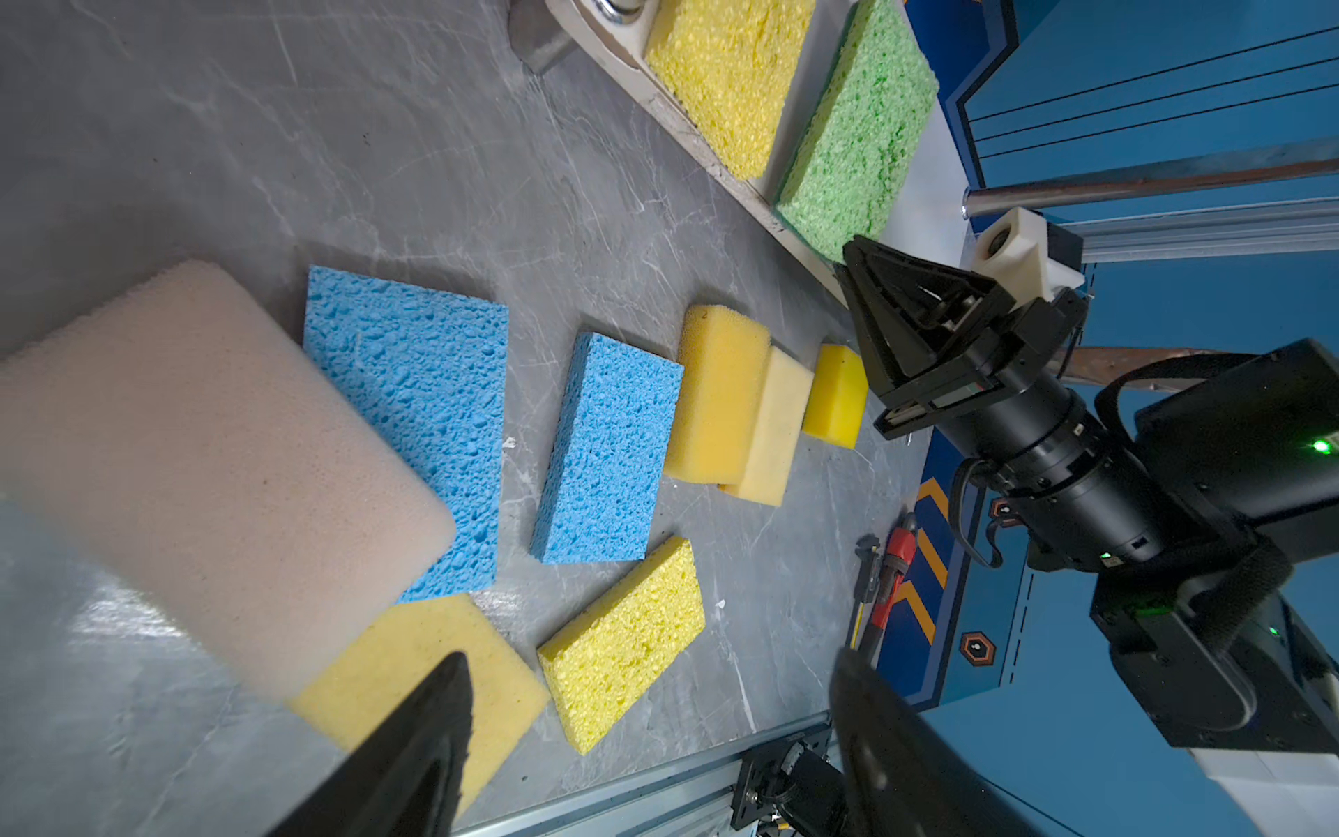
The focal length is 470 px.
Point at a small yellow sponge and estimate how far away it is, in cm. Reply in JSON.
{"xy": [621, 643], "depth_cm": 29.9}
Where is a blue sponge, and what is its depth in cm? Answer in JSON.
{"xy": [597, 503], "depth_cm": 27.0}
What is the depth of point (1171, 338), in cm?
65.5
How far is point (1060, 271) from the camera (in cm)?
26.6
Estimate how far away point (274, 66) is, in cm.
16.4
